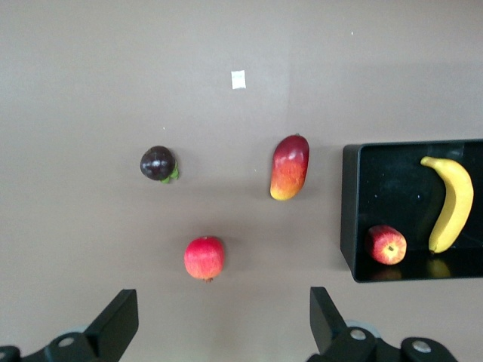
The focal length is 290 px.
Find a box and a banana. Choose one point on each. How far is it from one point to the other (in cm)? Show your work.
Box: at (388, 188), depth ≈ 57.2 cm
Banana: at (458, 200), depth ≈ 54.3 cm
Gap in the image plane ≈ 12.0 cm
Depth gap = 57.2 - 54.3 = 2.9 cm
Distance = sqrt(gap in the image plane^2 + depth gap^2) = sqrt(12.0^2 + 2.9^2) = 12.3 cm
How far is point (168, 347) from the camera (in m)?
0.642
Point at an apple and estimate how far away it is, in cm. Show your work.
Pixel: (385, 243)
Edge pixels: (377, 261), (393, 228)
Apparent size = sqrt((393 - 377)^2 + (261 - 228)^2) = 37 px
Physical size ≈ 7.0 cm
Depth = focal length * physical size / apparent size = 290 * 7.0 / 37 = 54.9 cm
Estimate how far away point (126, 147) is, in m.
0.551
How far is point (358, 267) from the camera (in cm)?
54.7
